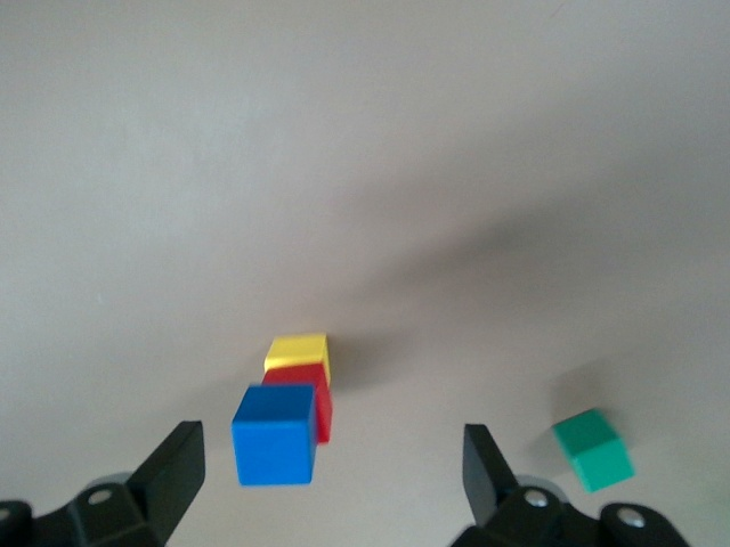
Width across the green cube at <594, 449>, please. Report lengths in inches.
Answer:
2.0 inches
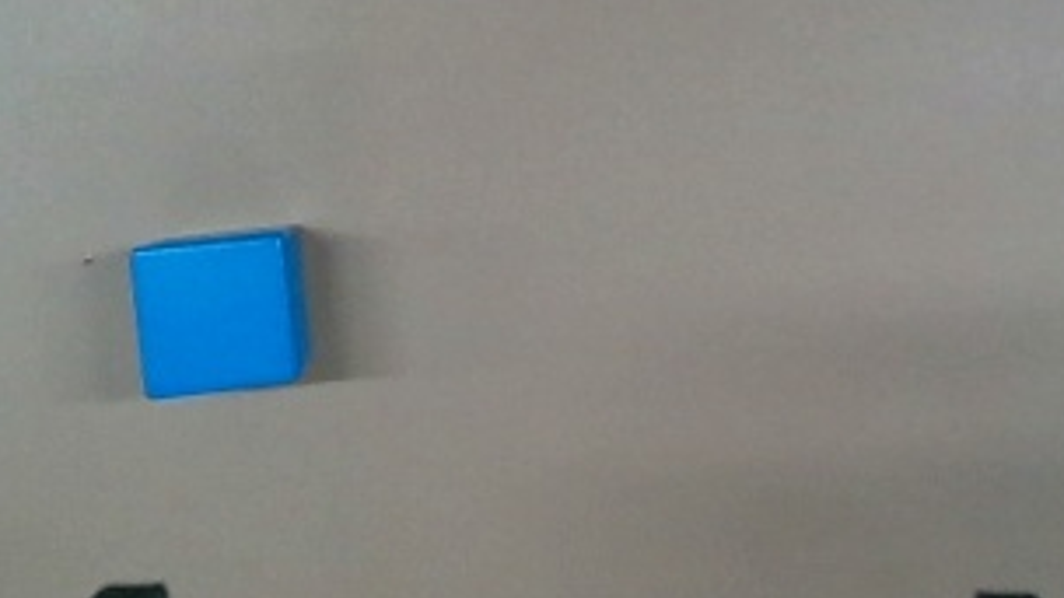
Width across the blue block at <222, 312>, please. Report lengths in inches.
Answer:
2.0 inches
